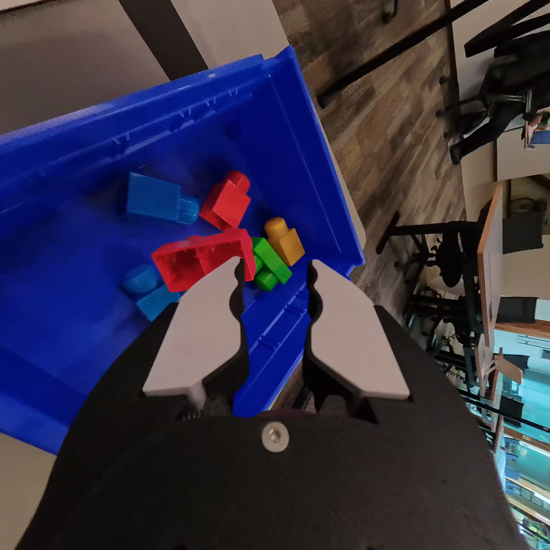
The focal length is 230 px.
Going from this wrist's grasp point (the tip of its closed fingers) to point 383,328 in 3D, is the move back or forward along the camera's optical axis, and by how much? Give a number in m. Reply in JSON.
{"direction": "back", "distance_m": 0.062}

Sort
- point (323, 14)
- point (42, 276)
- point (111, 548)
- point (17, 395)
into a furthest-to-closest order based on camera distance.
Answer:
point (323, 14) → point (42, 276) → point (17, 395) → point (111, 548)

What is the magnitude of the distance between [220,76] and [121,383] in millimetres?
171

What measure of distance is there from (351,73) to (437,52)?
2.32 metres

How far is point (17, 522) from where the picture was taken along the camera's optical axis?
171 millimetres

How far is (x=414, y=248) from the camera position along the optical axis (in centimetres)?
272.1

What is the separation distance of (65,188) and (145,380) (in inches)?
6.08

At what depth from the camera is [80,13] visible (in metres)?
0.17

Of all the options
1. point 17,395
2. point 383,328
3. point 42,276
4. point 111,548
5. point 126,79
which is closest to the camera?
point 111,548

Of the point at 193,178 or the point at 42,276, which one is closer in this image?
the point at 42,276

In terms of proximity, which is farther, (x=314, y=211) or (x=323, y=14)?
(x=323, y=14)

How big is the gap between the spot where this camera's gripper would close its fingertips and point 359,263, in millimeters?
163

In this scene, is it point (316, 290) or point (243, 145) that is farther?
point (243, 145)

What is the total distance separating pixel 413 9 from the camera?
2209 millimetres

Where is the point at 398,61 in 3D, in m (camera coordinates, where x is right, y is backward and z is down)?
(1.126, -2.102, -1.948)

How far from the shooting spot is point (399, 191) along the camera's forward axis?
2.34 metres

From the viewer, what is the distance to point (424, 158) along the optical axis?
2.73 meters

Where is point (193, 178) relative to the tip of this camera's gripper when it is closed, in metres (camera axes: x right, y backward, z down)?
(-0.083, -0.089, -0.090)

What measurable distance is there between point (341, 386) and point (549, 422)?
22.362 feet

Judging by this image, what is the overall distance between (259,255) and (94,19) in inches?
8.93

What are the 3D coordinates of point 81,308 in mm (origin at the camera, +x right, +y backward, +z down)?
(-155, -184, 27)

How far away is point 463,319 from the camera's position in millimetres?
2414

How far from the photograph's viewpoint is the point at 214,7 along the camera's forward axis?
236 millimetres

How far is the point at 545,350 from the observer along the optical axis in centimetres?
446.3

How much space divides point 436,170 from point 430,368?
3.88 m

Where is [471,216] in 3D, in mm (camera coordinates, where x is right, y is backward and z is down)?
(3854, -4515, -1152)

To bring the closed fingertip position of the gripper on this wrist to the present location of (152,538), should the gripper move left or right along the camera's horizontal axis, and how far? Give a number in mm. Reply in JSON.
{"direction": "left", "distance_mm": 21}
